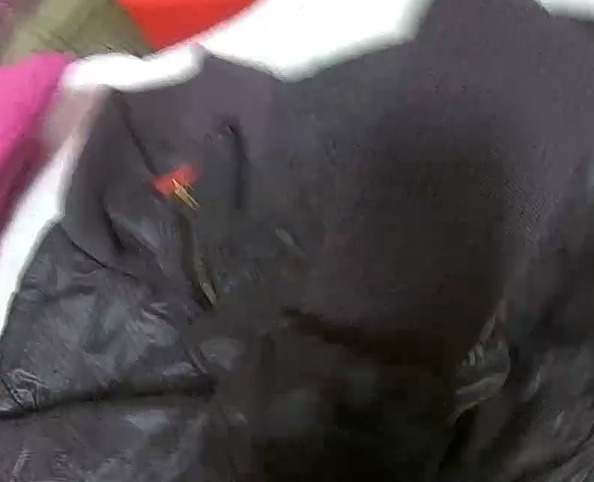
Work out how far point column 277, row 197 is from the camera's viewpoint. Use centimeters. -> 21.7cm
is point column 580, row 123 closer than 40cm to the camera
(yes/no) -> Yes
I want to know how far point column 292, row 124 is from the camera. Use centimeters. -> 23.0cm
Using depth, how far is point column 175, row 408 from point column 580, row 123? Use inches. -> 8.5in
